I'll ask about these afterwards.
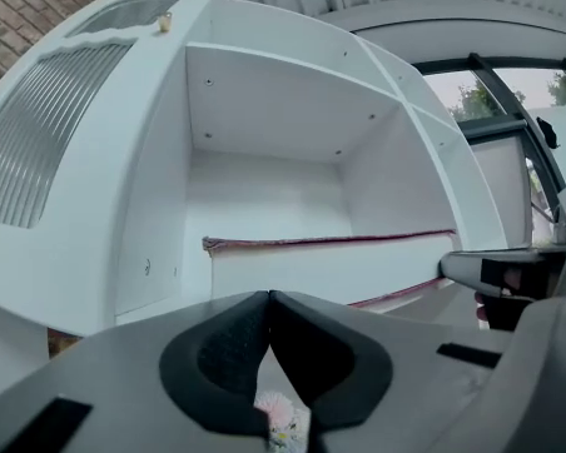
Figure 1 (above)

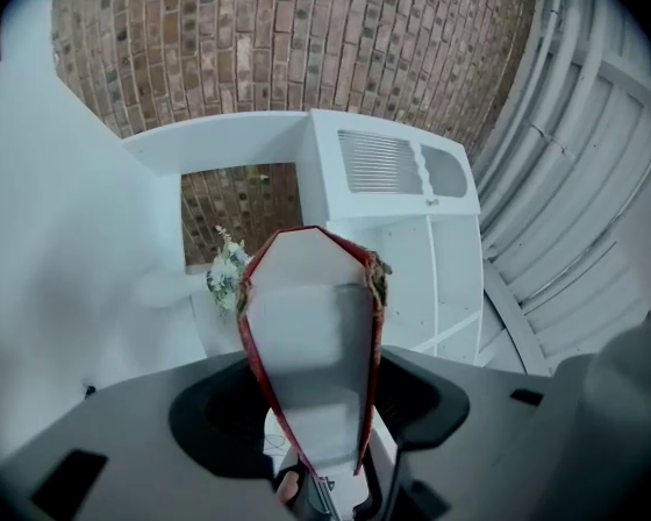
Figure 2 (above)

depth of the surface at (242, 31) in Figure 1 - 35.8 cm
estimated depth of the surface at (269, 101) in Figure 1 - 29.4 cm
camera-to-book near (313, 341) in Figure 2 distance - 6.2 cm
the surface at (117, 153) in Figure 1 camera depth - 10.0 cm
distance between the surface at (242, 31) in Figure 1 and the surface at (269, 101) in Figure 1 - 33.5 cm
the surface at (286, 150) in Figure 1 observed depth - 44.2 cm
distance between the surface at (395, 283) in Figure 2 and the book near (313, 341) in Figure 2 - 70.3 cm
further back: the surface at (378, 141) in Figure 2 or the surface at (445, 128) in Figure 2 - the surface at (445, 128) in Figure 2
